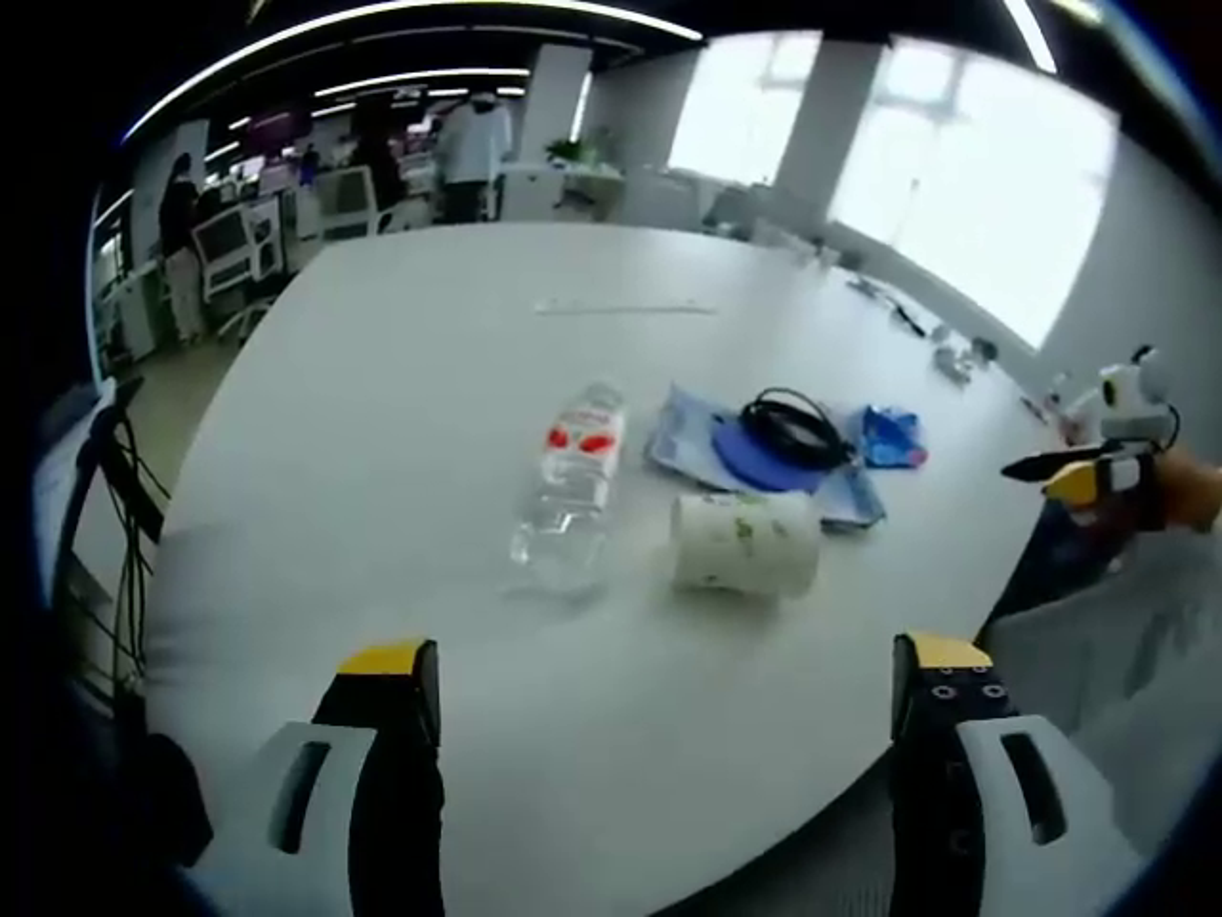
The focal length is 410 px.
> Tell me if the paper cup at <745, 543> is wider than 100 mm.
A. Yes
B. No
B.
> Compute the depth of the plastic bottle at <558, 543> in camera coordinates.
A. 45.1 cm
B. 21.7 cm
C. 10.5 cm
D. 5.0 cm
B.
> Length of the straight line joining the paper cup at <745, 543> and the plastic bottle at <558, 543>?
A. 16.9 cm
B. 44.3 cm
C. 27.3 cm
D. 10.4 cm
D.
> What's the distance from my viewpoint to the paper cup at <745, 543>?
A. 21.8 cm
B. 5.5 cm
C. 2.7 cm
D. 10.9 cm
A.
